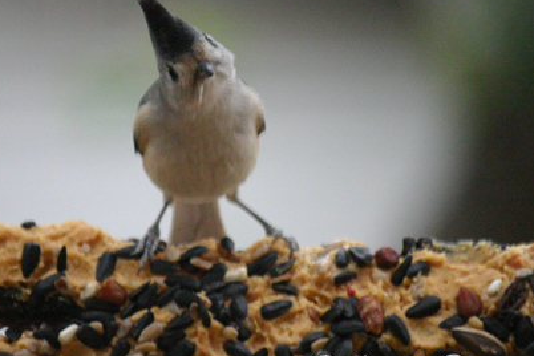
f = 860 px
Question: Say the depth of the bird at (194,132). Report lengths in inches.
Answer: 11.1 in, roughly.

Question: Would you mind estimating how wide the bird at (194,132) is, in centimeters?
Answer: The bird at (194,132): about 4.3 cm.

